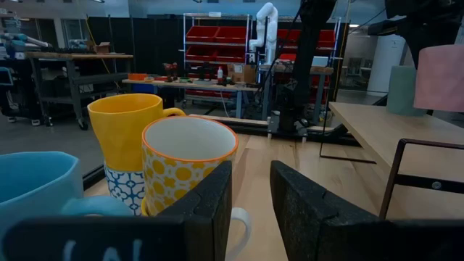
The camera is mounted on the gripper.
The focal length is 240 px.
### State the lateral offset of the blue mug at pixel (40, 176) with respect to the gripper tips. Report lengths in cm. No need to be exact.
That's 14 cm to the left.

### the handle at pixel (239, 214) relative to the jaws, all three axes please
Report lengths in cm. No need to be exact.
I'd say 0 cm to the left, 10 cm down and 10 cm forward.

### After a 5 cm push forward along its pointing axis, is the end effector still shy of the blue mug at pixel (40, 176)? Reply YES or NO.
NO

### Per the end effector's camera, does it need to go up or down to point at the blue mug at pixel (40, 176)?
Down.

